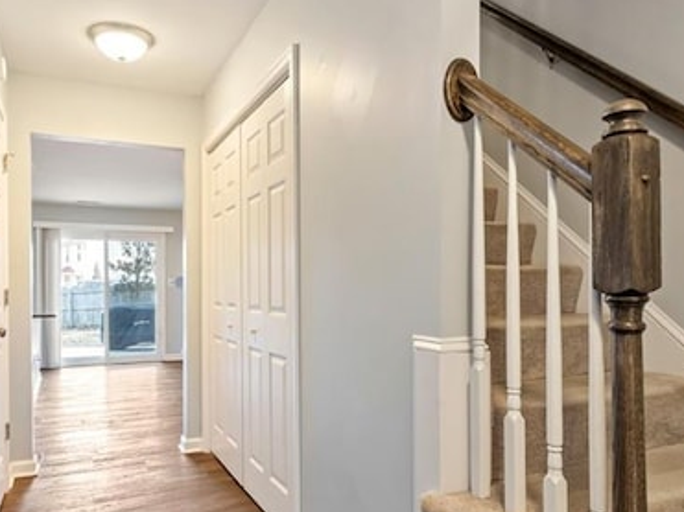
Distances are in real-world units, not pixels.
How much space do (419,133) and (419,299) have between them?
0.44 meters

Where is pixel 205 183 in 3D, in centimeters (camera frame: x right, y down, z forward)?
(-94, -49, 348)

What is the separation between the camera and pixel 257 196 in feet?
8.49

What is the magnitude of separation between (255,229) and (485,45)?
1.41m

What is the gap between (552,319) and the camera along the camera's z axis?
1.04m

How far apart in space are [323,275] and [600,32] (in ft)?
4.66

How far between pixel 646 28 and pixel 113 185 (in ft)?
18.3

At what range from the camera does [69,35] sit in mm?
2680

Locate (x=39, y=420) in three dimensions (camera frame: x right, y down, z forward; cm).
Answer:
(-256, 140, 407)

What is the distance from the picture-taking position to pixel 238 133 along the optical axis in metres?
2.87

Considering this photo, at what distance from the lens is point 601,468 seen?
36.4 inches

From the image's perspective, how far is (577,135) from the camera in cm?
220

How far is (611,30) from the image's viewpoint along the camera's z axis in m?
2.10

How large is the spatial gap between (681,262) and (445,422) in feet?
3.66

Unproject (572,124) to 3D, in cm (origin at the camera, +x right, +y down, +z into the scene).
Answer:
(92, -52, 222)

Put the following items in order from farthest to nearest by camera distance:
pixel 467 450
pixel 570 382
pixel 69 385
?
pixel 69 385
pixel 570 382
pixel 467 450

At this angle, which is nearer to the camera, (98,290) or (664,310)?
(664,310)

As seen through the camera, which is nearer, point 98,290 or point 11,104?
point 11,104

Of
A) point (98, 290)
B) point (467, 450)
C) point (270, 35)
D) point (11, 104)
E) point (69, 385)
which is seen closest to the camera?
point (467, 450)

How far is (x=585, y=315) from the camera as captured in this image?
197 centimetres

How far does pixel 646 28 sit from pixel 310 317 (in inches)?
62.2

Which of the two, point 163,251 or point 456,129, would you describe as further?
point 163,251

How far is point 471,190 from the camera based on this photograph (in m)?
1.35
